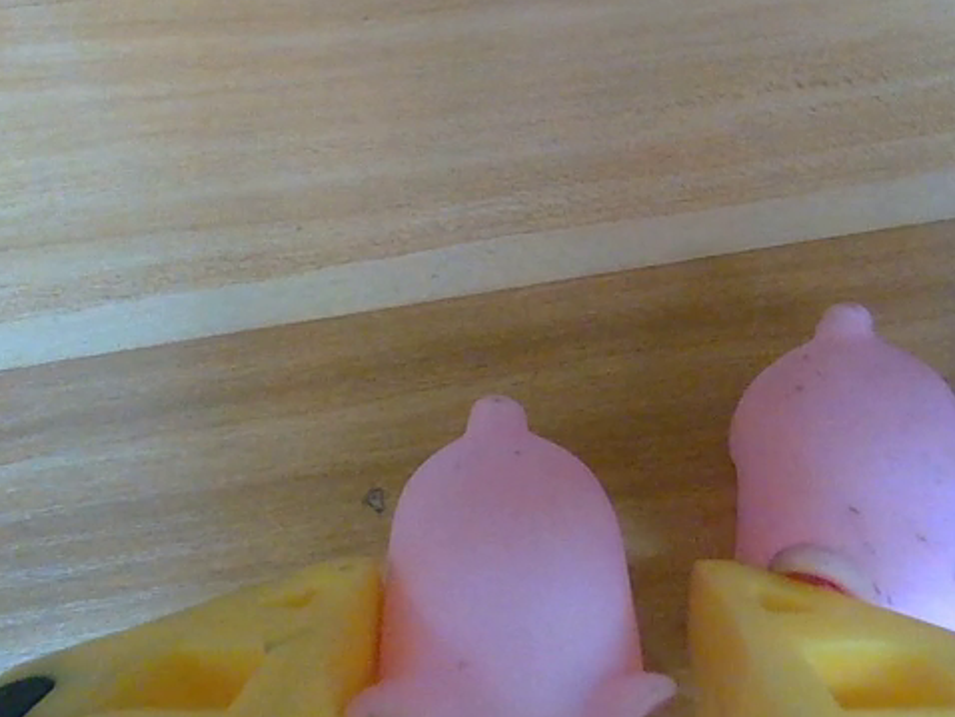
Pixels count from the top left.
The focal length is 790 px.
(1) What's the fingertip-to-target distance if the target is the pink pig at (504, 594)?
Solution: 1.6 cm
